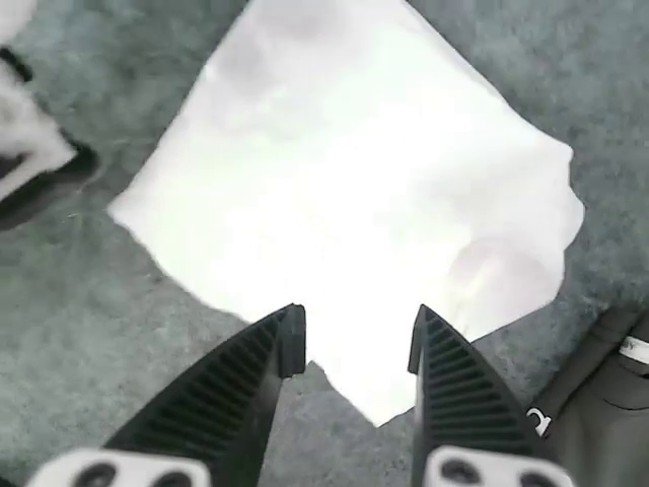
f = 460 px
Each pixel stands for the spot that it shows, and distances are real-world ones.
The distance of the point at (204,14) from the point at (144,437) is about 17.7 cm.
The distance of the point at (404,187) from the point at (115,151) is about 13.7 cm.
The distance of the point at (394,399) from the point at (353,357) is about 3.6 cm.
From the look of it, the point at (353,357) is 24.7 cm from the camera.
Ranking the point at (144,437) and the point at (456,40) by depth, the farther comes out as the point at (456,40).
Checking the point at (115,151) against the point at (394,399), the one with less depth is the point at (115,151).
